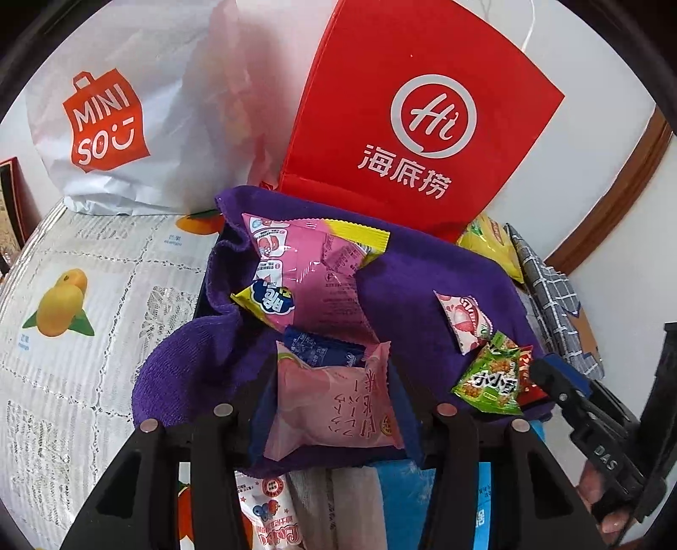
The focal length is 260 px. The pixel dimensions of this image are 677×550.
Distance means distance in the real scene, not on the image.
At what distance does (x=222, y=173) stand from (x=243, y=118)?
5.4 cm

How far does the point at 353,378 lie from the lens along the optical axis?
123 millimetres

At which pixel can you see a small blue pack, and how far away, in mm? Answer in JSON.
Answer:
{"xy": [322, 347], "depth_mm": 152}

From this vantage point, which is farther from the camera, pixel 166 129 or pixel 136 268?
pixel 136 268

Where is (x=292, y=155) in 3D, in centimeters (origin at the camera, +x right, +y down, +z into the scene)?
(-3.7, -12.4, 20.9)

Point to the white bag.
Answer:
(114, 119)

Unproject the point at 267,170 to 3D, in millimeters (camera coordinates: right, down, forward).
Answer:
(-77, -141, 268)

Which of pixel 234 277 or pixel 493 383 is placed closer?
pixel 234 277

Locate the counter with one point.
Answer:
[85,339]

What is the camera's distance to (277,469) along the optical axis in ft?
0.328

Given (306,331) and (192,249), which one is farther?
(192,249)

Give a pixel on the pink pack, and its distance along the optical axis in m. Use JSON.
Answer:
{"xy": [334, 402], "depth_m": 0.114}

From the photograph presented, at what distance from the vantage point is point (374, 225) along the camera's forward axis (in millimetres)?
247

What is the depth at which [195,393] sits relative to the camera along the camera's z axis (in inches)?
4.21

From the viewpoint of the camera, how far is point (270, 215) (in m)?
0.220

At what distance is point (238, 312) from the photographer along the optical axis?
0.133 metres

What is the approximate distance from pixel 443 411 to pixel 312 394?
6.1 cm

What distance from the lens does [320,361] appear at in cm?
14.6

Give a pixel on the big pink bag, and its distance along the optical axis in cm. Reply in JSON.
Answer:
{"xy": [313, 275], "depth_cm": 14.1}

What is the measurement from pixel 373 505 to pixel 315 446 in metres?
0.040

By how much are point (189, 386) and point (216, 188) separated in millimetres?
175

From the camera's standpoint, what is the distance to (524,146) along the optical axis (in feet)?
0.597
